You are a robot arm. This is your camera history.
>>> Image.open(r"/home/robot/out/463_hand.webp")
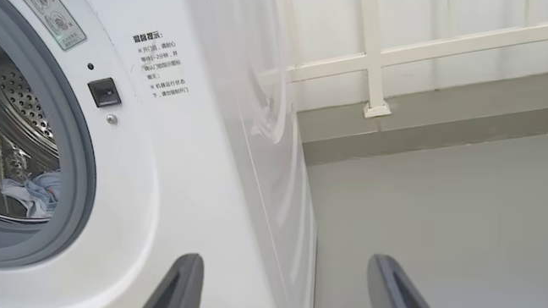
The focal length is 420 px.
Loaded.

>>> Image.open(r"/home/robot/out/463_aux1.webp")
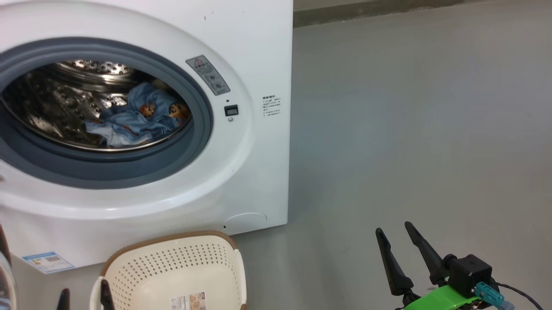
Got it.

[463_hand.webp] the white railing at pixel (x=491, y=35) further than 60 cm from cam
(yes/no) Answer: yes
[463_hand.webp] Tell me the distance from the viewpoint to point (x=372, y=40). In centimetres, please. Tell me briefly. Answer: 108.5 cm from the camera.
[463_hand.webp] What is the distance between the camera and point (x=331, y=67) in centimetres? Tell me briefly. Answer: Estimated at 111.9 cm.
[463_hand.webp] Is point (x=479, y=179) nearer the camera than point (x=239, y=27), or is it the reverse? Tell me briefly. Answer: Closer: point (x=239, y=27)
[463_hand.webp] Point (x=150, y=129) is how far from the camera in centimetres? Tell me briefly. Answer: I'd estimate 33.2 cm.
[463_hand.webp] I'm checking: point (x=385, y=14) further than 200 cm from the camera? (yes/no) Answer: no
